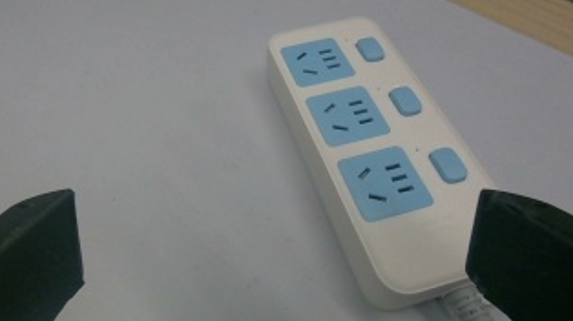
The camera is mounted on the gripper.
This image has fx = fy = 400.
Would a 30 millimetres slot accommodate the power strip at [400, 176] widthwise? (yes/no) no
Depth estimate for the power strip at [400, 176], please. 18.3 centimetres
